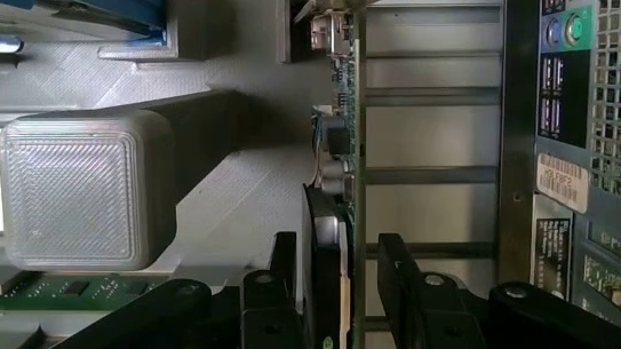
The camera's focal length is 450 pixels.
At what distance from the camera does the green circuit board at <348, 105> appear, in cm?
14.6

